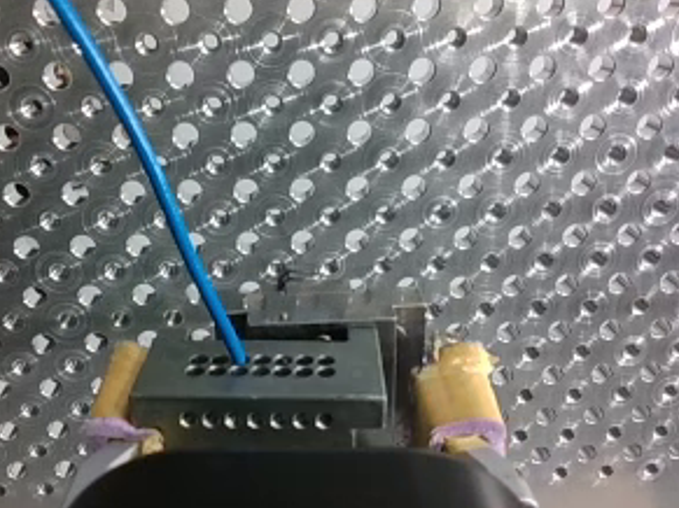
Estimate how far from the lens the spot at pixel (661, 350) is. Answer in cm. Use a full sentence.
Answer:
The spot at pixel (661, 350) has a depth from the camera of 28.9 cm.
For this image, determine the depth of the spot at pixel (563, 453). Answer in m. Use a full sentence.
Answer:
From the viewpoint of this photo, the spot at pixel (563, 453) is 0.305 m away.
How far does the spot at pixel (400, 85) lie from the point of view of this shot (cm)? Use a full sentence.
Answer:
The z-distance from the camera to the spot at pixel (400, 85) is 23.8 cm.
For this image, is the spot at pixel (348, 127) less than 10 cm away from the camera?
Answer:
No.
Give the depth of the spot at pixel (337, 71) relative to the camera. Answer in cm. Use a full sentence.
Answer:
The distance from the camera to the spot at pixel (337, 71) is 23.4 cm.
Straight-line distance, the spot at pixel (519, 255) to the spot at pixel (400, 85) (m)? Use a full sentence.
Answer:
The real-world distance between the spot at pixel (519, 255) and the spot at pixel (400, 85) is approximately 0.079 m.
